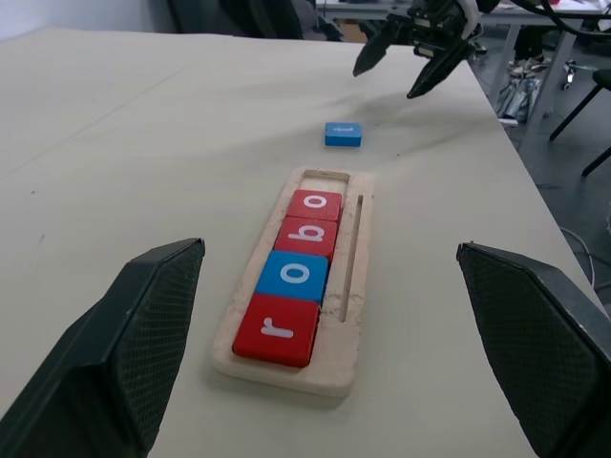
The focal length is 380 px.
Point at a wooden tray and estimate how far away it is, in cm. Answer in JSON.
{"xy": [327, 376], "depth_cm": 13.8}
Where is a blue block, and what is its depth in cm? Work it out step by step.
Location: (296, 276)
Endpoints: (263, 269), (325, 280)
Size in pixels = √((325 - 263)² + (280 - 269)²) = 63 px
Actual size ≈ 2.9 cm
Distance from the camera = focal length × actual size / size in pixels = 380 × 2.9 / 63 = 17.5 cm
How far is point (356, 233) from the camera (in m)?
0.212
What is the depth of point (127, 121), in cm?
35.7
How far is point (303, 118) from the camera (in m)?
0.364
